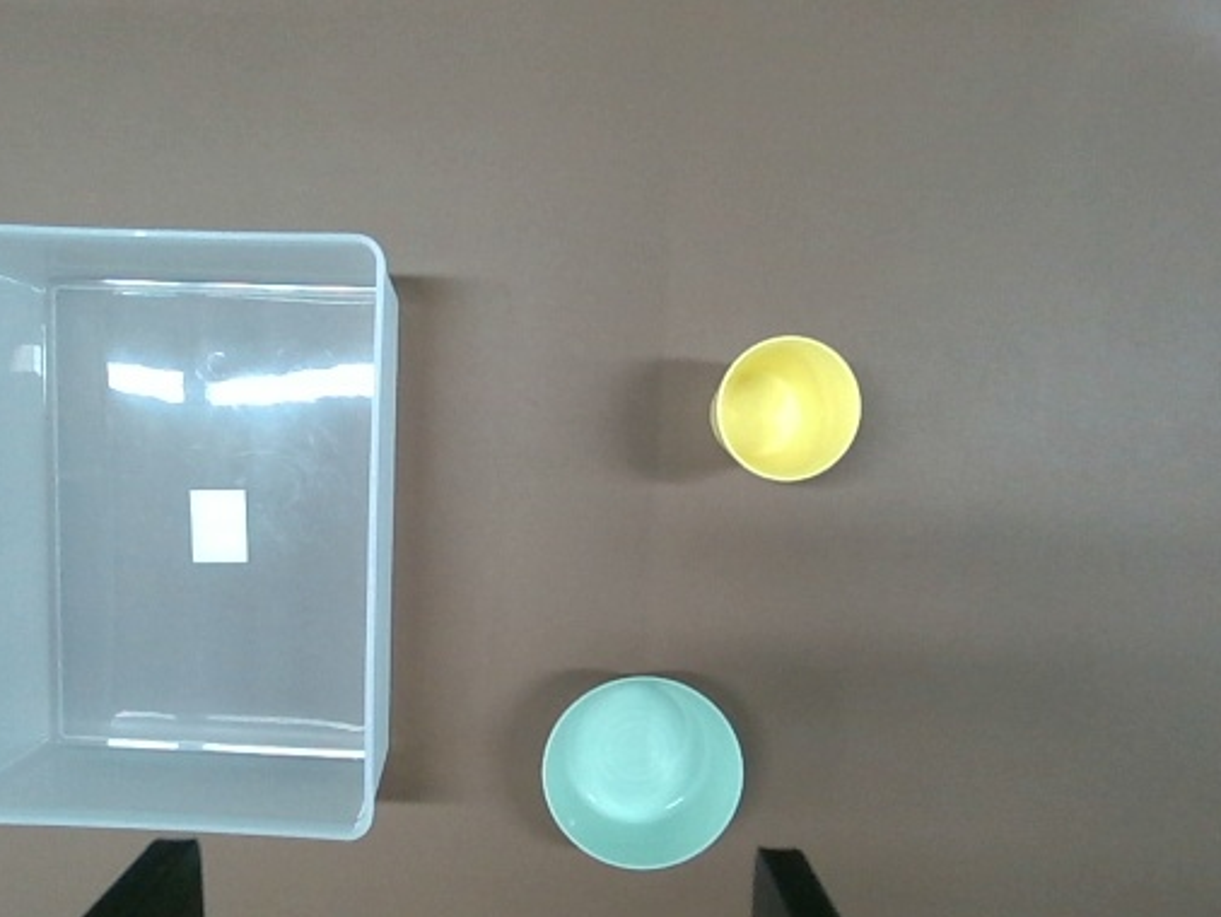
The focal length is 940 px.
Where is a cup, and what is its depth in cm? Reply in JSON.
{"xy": [785, 409], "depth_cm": 57.6}
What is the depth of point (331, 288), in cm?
57.4
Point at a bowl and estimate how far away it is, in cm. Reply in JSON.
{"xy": [643, 771], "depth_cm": 60.4}
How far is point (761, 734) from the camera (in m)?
0.60
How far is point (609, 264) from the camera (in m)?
0.57
